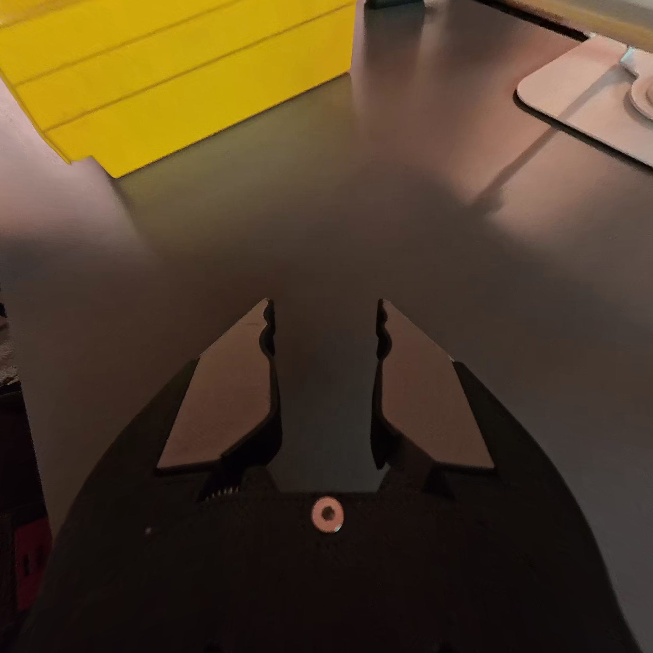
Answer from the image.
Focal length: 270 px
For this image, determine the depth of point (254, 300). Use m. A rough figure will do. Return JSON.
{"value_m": 0.19}
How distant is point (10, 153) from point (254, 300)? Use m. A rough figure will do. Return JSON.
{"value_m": 0.33}
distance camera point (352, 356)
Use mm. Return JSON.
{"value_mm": 169}
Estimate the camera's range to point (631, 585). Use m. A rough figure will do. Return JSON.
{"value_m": 0.12}
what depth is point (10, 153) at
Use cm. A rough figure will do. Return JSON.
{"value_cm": 28}
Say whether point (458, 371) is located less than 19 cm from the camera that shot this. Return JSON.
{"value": true}
